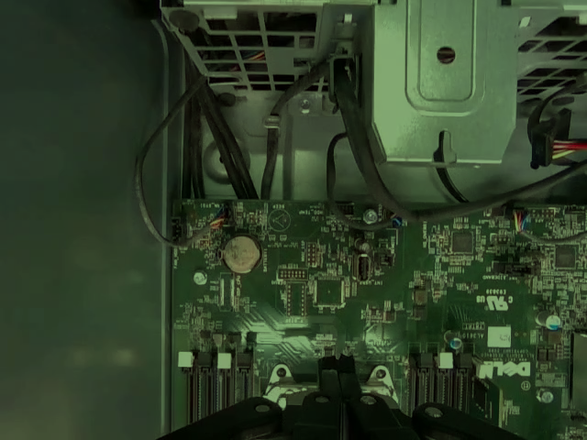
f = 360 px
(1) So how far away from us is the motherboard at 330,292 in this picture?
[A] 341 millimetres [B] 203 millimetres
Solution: [B]
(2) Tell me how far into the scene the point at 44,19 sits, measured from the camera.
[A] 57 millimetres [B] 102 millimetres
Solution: [B]
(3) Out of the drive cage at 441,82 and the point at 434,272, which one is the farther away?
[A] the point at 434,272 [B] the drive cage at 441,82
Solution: [A]
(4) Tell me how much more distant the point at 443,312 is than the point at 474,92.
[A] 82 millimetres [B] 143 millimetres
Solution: [A]
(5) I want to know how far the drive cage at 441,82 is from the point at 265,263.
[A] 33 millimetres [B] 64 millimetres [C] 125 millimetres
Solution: [C]
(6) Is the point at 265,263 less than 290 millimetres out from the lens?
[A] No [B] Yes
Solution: [B]
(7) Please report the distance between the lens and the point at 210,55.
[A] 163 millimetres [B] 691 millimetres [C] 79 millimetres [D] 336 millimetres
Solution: [A]
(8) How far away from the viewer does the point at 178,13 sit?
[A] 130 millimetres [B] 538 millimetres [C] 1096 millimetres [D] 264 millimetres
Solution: [A]
